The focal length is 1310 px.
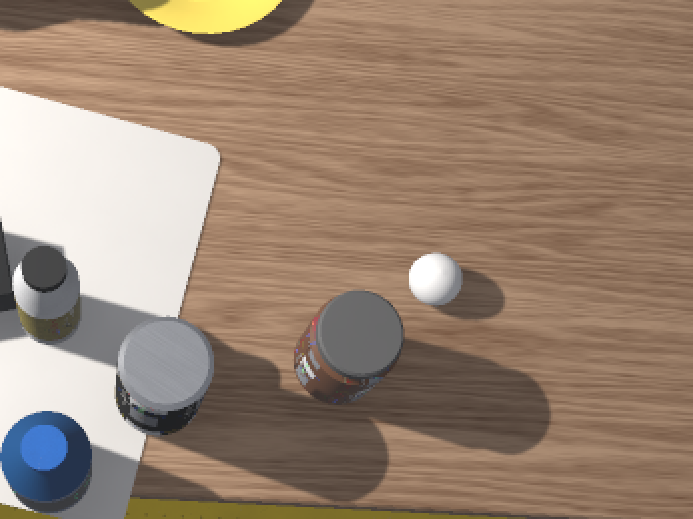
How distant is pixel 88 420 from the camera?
98.8cm

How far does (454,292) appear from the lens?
3.402 ft

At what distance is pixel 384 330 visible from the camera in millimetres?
939

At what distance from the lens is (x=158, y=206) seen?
104.5 cm

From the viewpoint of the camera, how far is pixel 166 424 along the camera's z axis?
937 mm

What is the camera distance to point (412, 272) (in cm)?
104.2

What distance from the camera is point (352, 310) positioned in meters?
0.939

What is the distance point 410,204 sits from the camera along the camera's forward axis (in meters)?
1.087

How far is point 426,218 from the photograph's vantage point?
1086mm
